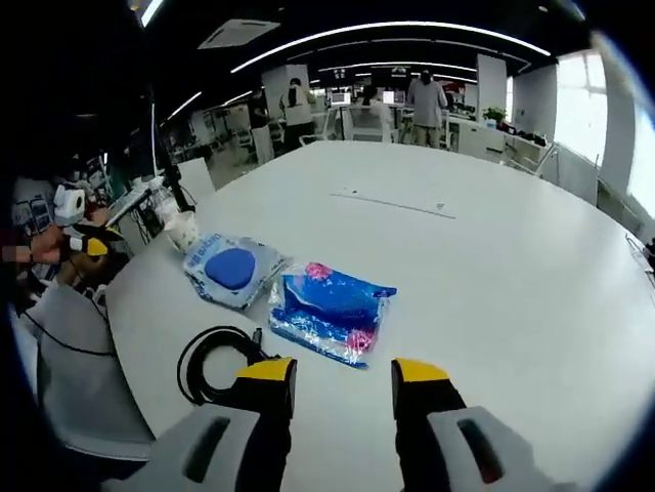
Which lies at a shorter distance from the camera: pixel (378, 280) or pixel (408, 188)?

pixel (378, 280)

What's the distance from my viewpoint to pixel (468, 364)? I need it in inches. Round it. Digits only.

7

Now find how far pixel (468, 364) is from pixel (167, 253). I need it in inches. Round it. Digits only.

24

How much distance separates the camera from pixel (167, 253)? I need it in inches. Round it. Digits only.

16

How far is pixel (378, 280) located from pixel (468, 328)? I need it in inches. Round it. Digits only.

5

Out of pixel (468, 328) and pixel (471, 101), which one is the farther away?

pixel (471, 101)

